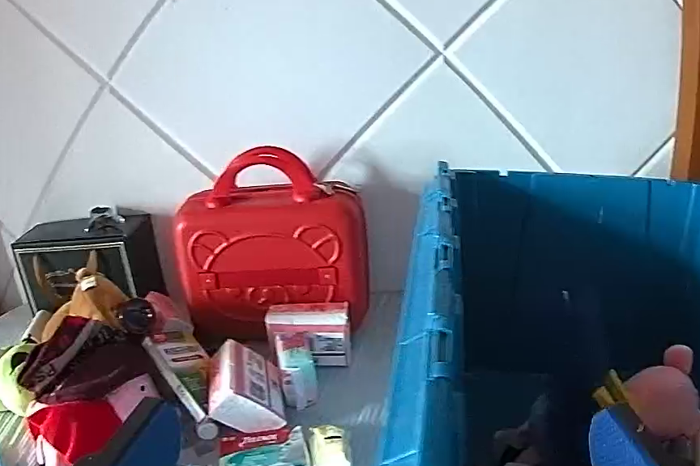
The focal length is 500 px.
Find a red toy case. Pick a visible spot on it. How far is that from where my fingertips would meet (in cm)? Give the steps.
Where the fingertips would meet: pixel (379, 390), depth ~ 13.1 cm
Red toy case: pixel (268, 250), depth ~ 68.9 cm
Ahead = object depth - fingertip depth = 68.9 - 13.1 = 55.8 cm
Right of the fingertips ~ -15.7 cm
Down from the fingertips ~ -4.9 cm
Straight-line distance = sqrt(ahead**2 + right**2 + down**2) = sqrt(55.8**2 + (-15.7)**2 + (-4.9)**2) = 58.2 cm
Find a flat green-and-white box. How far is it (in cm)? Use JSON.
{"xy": [266, 454], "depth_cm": 52.9}
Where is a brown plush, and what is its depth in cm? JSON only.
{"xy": [90, 292], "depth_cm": 63.6}
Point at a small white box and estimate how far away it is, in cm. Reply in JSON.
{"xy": [312, 332], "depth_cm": 67.7}
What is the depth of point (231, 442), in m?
0.543
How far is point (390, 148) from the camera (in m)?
0.810
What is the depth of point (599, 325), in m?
0.428
